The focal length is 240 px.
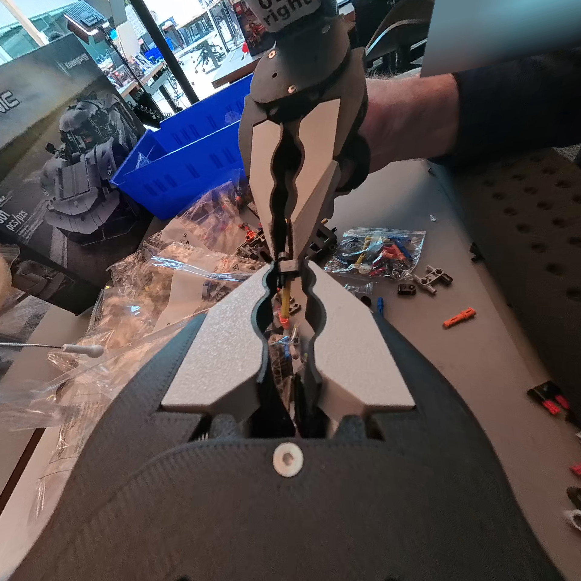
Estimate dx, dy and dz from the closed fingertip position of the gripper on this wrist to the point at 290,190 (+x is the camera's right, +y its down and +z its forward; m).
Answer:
(0.000, -0.055, 0.021)

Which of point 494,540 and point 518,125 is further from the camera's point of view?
point 518,125

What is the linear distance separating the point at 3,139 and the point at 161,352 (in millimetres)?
457

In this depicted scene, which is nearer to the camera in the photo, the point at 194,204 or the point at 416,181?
the point at 416,181

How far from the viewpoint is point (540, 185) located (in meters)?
0.21

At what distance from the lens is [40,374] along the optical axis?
1.193ft

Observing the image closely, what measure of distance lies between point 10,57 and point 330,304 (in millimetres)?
7811

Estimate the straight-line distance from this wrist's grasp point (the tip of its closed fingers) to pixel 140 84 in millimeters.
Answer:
3136

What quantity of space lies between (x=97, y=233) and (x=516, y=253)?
54.8 centimetres

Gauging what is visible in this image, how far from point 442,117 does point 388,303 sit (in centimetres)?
17.5

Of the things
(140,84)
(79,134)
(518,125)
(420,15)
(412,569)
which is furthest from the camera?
(140,84)

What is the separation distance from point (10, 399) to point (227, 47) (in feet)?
19.51

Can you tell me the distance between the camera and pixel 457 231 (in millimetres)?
245

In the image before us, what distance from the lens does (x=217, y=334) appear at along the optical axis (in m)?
0.08

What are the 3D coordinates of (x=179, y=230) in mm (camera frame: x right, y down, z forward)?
(-174, -94, 381)

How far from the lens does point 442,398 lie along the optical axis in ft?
0.21

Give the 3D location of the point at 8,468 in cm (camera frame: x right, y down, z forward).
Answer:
(-33.2, 20.9, 28.6)

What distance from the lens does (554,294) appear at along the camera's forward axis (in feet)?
0.54

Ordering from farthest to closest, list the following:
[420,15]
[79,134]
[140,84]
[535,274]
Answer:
1. [140,84]
2. [79,134]
3. [420,15]
4. [535,274]

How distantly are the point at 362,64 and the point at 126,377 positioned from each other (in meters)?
0.30

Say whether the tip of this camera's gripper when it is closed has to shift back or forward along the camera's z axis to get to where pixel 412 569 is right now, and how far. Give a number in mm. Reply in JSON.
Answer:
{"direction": "back", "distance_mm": 115}

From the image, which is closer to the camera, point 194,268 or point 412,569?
point 412,569

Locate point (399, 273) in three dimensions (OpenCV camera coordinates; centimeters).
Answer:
(10.5, -1.6, 23.4)

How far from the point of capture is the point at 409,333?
0.21 m

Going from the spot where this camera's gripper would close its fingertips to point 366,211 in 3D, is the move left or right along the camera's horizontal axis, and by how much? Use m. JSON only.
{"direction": "right", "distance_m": 0.094}

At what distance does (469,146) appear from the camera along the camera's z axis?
0.24 metres

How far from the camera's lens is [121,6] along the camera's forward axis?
2223mm
